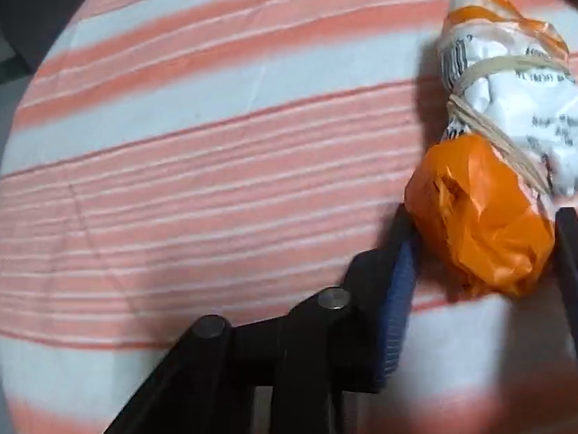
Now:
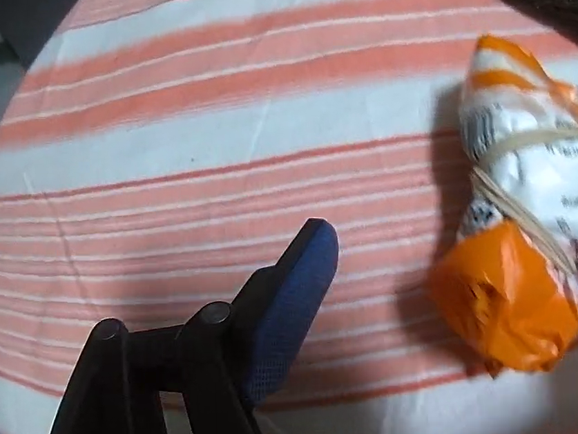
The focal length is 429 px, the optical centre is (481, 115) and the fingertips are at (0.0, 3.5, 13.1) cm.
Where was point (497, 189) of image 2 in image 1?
[469, 110]
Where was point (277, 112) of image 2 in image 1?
[274, 70]
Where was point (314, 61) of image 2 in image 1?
[309, 24]
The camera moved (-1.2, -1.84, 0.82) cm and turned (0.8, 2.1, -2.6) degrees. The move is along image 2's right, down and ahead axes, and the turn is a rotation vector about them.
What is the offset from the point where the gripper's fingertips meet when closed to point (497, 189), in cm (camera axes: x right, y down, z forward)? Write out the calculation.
Same point in image 1: (469, 110)
Lens distortion: small
Corrected for the turn = (469, 110) rotated by (-0.8, -2.1, 2.6) degrees = (453, 115)
Disparity in y = 115 - 189 = -74 px
Pixels from centre = 115 - 115 = 0 px
Depth = (focal length * move down - pixels from centre * move ahead) / disparity = (429 * (-1.84) - 0 * 0.82) / (-74) = (-789.36 - 0) / (-74) = -789.36 / (-74) = 10.7 cm
Right of the camera = (x - centre x) * depth / focal length = (497 - 481) * 10.7 / 429 = 0.4 cm
Down from the camera = (y - centre y) * depth / focal length = (189 - 115) * 10.7 / 429 = 1.8 cm
Offset = (right, down, depth) - fingertips = (0.4, 1.8, 10.7) - (0.0, 3.5, 13.1) = (0.4, -1.7, -2.4) cm
Between the fingers? no
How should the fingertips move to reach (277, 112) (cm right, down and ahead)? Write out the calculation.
Same point in image 1: (274, 70)
Lens distortion: too large to triangulate
Depth ≈ 14.1 cm
Right of the camera ≈ -7.3 cm
Down from the camera ≈ -0.1 cm
Offset = (right, down, depth) - fingertips = (-7.3, -0.1, 14.1) - (0.0, 3.5, 13.1) = (-7.3, -3.6, 1.0) cm
Between the fingers? no
